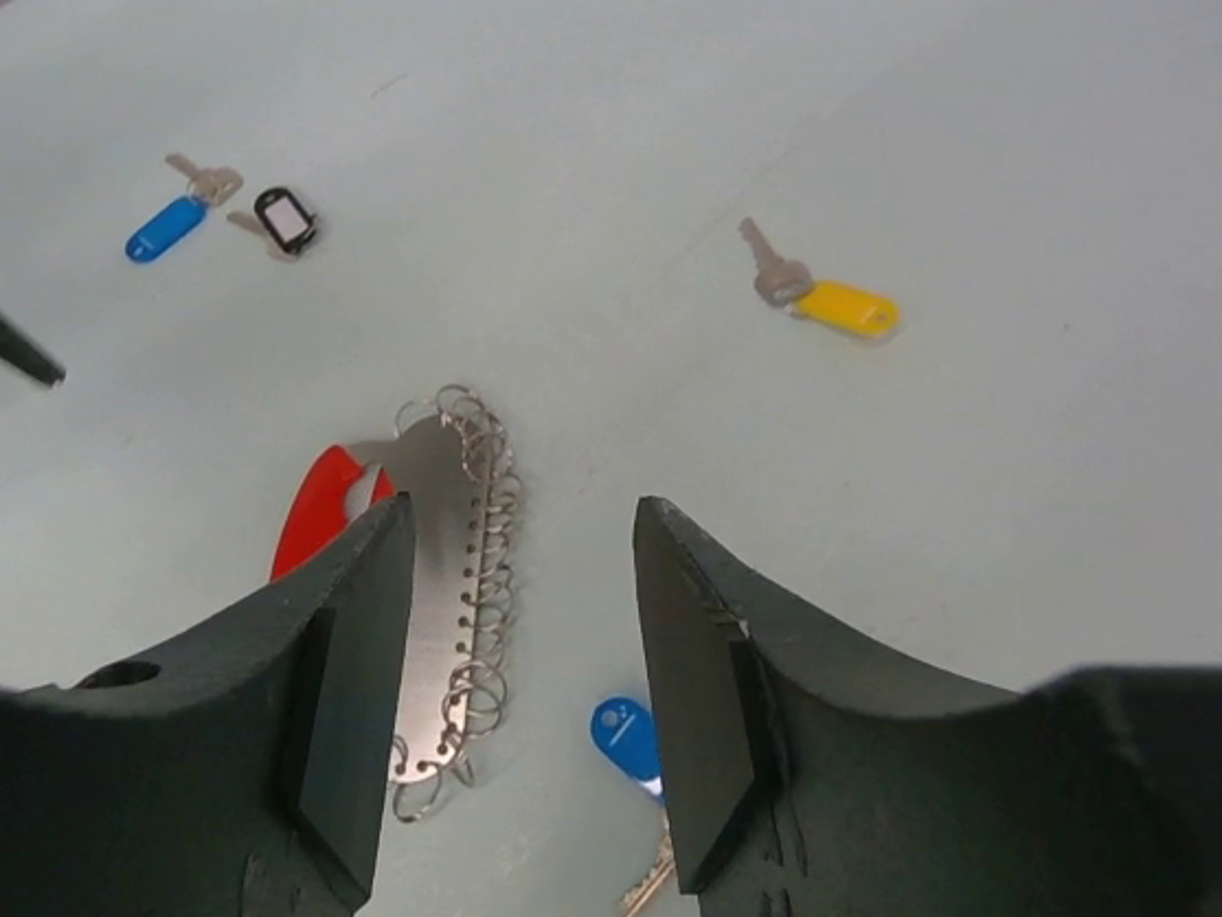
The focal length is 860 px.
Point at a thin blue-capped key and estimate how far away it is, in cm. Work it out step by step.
Position in the image: (185, 213)
Opposite edges: (129, 259), (198, 202)
Size in pixels = √((198 − 129)² + (259 − 202)²) = 89 px
Physical size ≈ 4.7 cm
Distance = focal length × physical size / size in pixels = 860 × 4.7 / 89 = 45.4 cm
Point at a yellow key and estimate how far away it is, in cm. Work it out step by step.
Position in the image: (867, 314)
Opposite edges: (808, 295), (893, 324)
Size in pixels = √((893 − 808)² + (324 − 295)²) = 90 px
Physical size ≈ 3.9 cm
Distance = focal length × physical size / size in pixels = 860 × 3.9 / 90 = 37.3 cm
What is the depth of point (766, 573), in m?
0.34
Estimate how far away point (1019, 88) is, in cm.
44.0
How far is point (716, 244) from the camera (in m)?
0.42
